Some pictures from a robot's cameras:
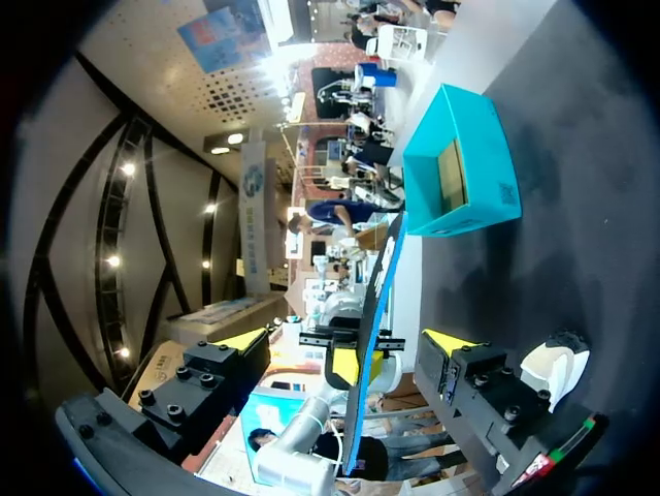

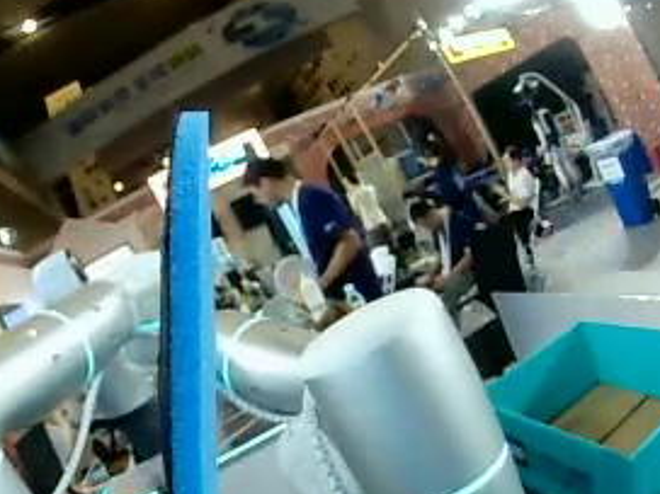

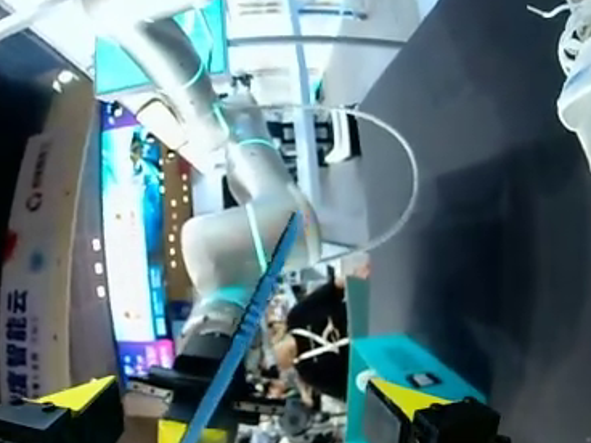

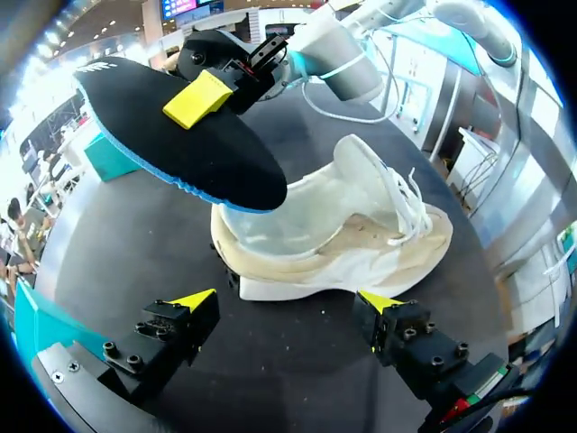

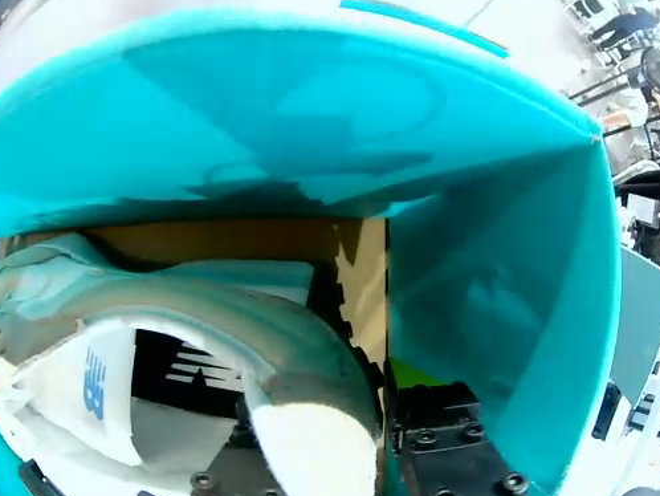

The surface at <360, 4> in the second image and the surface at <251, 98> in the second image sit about 6.7ft from each other.
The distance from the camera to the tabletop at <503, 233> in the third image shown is 1.3ft.
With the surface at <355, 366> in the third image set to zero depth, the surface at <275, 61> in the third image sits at 11.0ft.
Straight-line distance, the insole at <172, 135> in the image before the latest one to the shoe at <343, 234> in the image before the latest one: 0.4ft.
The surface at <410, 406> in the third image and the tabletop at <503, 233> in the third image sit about 1.4ft from each other.
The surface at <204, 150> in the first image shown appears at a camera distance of 18.1ft.
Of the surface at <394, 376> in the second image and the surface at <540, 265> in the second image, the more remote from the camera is the surface at <540, 265> in the second image.
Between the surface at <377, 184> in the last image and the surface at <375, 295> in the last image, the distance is 0.3ft.
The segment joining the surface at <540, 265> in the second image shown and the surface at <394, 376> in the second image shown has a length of 15.7ft.
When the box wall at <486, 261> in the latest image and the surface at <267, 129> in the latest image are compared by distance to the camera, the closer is the surface at <267, 129> in the latest image.
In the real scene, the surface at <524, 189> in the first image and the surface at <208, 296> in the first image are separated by 24.2ft, point to point.
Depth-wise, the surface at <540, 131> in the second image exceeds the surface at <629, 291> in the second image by 10.9ft.
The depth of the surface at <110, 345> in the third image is 18.6ft.
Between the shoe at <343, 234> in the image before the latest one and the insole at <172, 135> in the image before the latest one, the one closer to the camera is the insole.
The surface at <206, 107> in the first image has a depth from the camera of 13.9ft.
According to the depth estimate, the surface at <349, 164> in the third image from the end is 12.0ft from the camera.
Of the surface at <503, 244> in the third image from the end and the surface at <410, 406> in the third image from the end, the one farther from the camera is the surface at <503, 244> in the third image from the end.
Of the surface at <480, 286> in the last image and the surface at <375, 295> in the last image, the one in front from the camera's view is the surface at <480, 286> in the last image.
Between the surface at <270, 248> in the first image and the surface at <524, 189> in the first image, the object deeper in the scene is the surface at <270, 248> in the first image.
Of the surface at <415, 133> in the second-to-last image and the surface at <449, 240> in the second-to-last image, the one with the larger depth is the surface at <415, 133> in the second-to-last image.
